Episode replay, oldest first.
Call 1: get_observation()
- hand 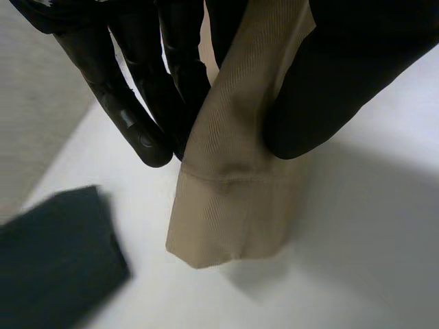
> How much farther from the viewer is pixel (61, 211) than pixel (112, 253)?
Roughly 42 mm
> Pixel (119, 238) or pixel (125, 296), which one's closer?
Pixel (125, 296)
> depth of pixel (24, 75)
Roughly 526 mm
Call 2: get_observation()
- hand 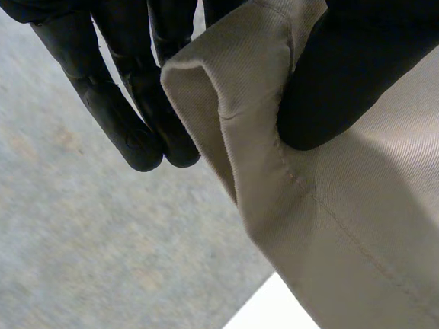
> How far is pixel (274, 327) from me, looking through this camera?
Roughly 423 mm
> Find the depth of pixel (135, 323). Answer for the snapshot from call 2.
Roughly 478 mm
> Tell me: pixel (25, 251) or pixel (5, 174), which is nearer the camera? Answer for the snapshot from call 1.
Pixel (25, 251)
